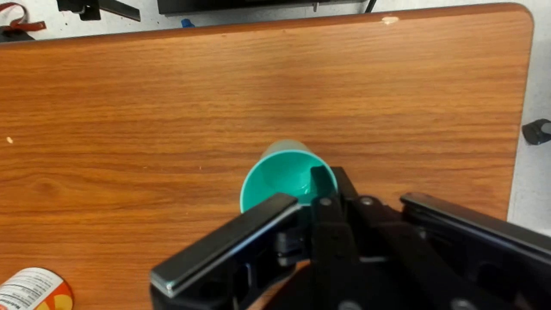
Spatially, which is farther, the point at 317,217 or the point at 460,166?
the point at 460,166

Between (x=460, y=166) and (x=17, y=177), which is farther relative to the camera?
(x=17, y=177)

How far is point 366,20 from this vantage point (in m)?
0.232

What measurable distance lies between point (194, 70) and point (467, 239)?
0.714 feet

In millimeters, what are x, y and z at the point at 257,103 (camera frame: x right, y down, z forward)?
(-15, -42, 255)

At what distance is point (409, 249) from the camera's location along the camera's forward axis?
91mm

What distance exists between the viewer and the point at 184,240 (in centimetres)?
29.3

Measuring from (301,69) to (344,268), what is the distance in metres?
0.189

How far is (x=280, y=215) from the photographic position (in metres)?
0.116

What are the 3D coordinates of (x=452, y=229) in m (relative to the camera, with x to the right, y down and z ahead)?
(0.061, 0.025, 0.109)

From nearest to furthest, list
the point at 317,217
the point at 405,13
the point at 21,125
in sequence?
1. the point at 317,217
2. the point at 405,13
3. the point at 21,125

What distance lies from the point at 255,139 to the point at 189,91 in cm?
6.6

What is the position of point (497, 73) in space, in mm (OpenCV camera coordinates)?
(163, -61, 232)

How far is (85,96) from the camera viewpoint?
0.265m

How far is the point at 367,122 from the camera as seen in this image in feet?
0.824

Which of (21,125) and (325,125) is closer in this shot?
(325,125)

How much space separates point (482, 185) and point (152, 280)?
26.4 cm

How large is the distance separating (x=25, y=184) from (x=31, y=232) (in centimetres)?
4.9

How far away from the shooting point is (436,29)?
228 millimetres

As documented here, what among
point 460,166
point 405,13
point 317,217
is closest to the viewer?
point 317,217

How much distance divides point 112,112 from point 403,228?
251mm

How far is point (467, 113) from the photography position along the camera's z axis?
24.2 cm

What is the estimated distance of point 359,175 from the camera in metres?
0.263
